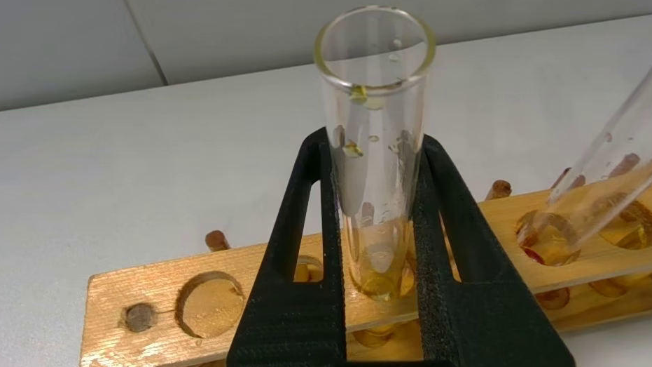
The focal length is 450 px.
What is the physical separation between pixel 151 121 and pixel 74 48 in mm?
71

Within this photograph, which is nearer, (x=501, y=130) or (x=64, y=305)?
(x=64, y=305)

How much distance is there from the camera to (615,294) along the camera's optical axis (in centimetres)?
21.3

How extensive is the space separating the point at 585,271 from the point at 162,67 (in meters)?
0.30

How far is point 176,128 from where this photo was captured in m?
0.31

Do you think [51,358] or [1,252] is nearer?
[51,358]

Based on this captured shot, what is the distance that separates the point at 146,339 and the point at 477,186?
201mm

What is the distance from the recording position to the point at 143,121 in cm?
32.0

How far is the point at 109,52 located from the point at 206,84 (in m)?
0.07

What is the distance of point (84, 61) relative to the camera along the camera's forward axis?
316mm

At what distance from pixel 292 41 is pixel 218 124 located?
81mm

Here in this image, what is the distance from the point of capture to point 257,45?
0.33 metres

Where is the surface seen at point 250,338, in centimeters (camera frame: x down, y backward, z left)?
(2.5, -7.4, 1.2)

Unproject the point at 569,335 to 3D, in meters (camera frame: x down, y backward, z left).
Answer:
(0.074, -0.224, -0.120)

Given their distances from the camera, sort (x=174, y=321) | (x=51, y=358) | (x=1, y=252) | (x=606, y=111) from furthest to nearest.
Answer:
(x=606, y=111), (x=1, y=252), (x=51, y=358), (x=174, y=321)

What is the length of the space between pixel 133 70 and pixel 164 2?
66 mm

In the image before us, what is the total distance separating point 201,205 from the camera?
0.28 m

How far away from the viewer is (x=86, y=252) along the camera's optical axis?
267mm

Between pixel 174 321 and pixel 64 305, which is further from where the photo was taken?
pixel 64 305

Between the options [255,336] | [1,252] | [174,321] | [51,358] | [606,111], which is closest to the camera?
[255,336]

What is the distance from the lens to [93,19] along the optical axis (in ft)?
0.95

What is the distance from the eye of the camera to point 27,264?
26.5cm

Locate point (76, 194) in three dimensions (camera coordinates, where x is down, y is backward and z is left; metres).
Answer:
(0.006, -0.290, 0.159)
